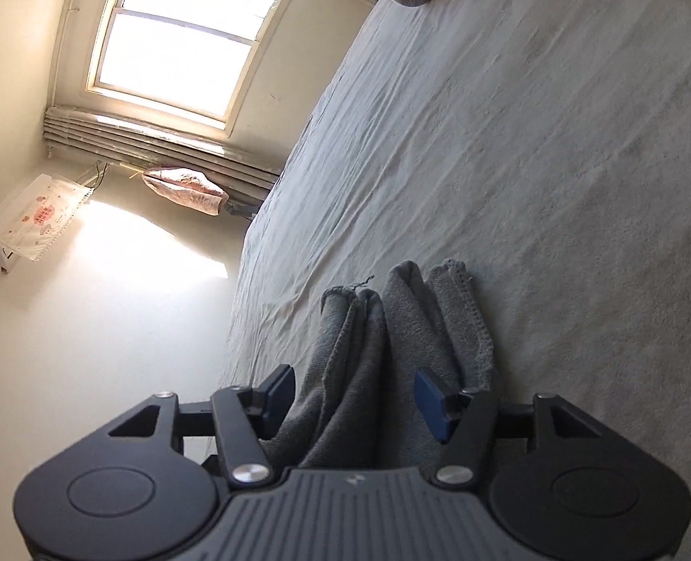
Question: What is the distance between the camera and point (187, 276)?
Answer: 2.206 m

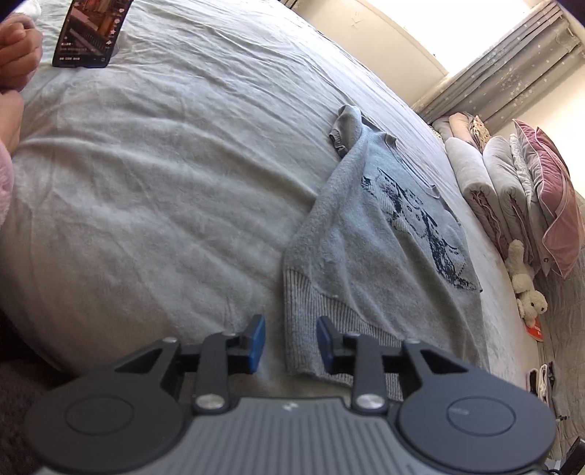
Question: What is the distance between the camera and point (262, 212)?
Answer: 0.215 m

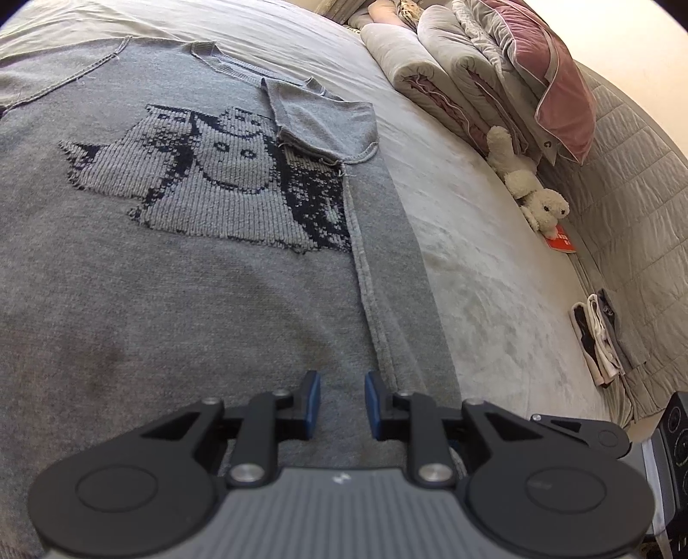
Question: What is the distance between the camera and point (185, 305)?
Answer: 0.146 m

